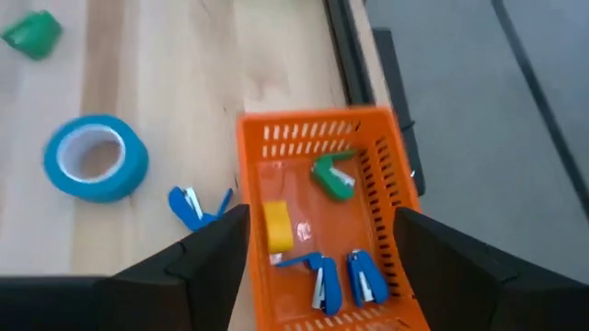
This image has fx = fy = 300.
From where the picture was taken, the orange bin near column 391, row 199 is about 21.8 centimetres away.
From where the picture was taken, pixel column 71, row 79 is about 24.7 centimetres away.
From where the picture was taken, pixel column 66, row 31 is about 26.0 centimetres away.
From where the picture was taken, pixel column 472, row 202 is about 122.9 centimetres away.
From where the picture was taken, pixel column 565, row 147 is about 140.1 centimetres away.
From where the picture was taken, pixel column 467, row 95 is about 141.3 centimetres away.
